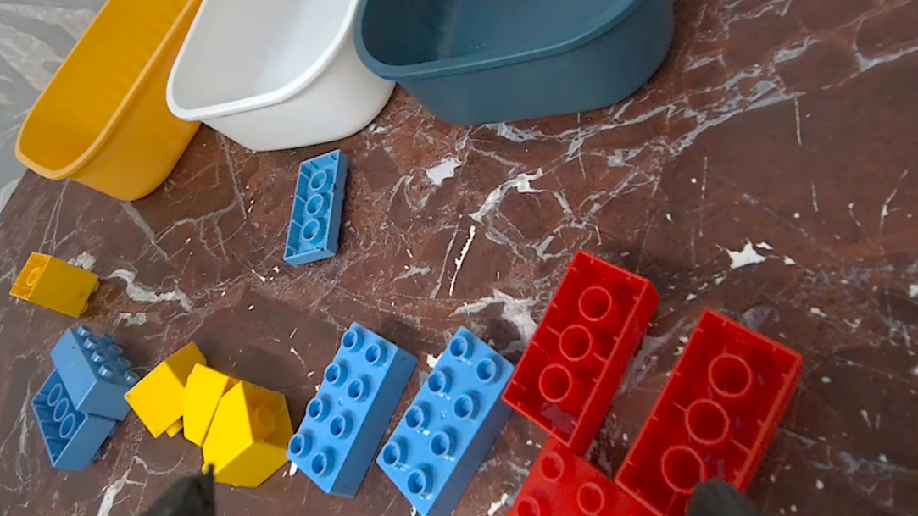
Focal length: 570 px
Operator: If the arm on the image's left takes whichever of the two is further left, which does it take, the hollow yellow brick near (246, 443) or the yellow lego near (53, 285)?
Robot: the yellow lego
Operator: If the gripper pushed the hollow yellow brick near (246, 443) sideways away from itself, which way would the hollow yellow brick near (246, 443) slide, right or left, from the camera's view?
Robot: left
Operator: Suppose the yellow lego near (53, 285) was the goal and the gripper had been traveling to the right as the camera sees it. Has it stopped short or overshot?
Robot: overshot
